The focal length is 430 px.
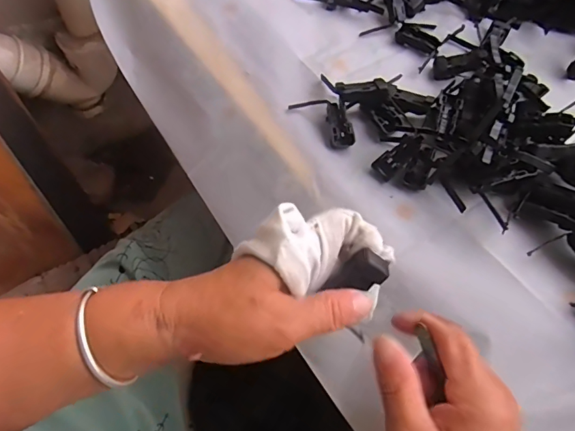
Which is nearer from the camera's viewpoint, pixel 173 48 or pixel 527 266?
pixel 527 266

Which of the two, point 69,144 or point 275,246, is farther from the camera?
point 69,144

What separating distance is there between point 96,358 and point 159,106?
11.19 inches

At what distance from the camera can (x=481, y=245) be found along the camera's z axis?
345mm

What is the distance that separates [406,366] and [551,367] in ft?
0.437

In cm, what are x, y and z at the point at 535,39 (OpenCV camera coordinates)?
(26.8, -19.0, 46.5)

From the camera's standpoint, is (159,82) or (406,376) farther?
(159,82)

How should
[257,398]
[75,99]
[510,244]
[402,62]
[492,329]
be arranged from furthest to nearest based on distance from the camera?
[75,99] → [257,398] → [402,62] → [510,244] → [492,329]

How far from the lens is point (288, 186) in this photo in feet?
1.201

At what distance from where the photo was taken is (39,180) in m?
0.699

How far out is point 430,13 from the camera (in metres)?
0.483

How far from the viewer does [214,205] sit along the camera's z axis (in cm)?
38.1

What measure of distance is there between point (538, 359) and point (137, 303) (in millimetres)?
268

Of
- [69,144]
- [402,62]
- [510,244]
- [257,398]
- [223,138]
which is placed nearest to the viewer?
[510,244]

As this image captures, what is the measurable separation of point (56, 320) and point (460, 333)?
0.220 meters

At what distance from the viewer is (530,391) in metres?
0.286

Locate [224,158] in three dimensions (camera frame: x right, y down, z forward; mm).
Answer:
(-58, -52, 396)

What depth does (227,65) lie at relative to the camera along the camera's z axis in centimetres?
42.0

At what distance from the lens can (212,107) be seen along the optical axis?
41.4 cm

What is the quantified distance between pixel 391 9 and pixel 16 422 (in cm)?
48.0

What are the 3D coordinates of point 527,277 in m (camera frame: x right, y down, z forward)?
(0.185, 0.047, 0.332)

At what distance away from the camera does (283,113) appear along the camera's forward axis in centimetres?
39.5

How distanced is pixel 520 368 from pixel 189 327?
0.227 m
